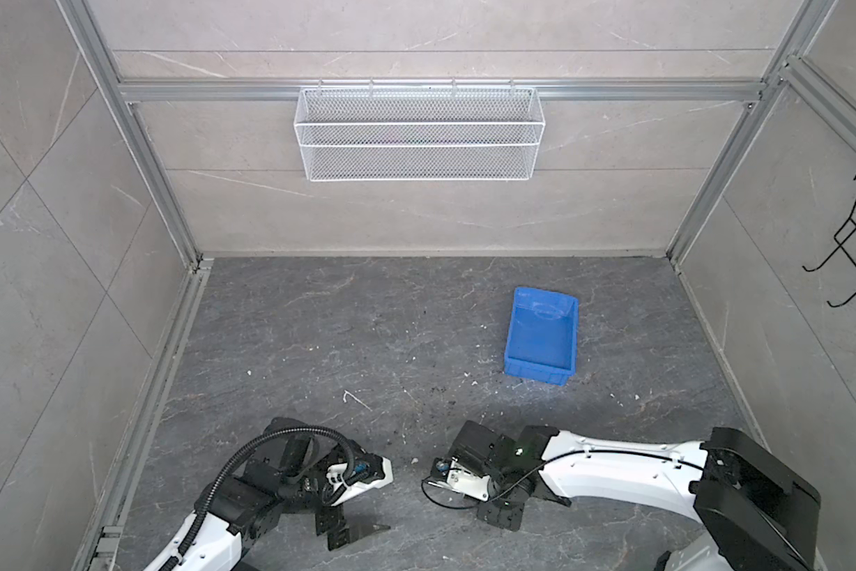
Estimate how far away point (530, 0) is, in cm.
83.6
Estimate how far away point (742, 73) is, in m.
0.936
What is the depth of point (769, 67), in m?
0.915
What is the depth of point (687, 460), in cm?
48.6
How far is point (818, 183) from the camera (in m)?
0.866
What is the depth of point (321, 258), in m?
1.229
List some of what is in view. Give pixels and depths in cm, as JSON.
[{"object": "white wire mesh basket", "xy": [338, 143], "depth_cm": 95.9}, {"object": "blue plastic bin", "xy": [540, 336], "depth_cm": 108.6}]
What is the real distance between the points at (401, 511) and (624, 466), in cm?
44.2
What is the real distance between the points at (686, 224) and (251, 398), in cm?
104.7
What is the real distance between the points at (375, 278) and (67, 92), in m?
0.667
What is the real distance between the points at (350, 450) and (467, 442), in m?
0.178
